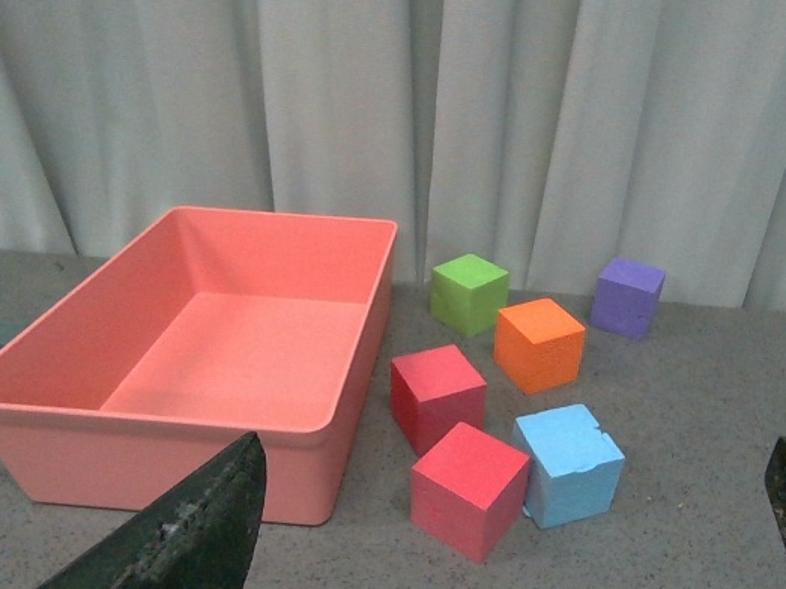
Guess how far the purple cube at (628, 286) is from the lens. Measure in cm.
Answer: It's 63.0 centimetres away.
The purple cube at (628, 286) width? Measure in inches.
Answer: Maybe 2.5 inches.
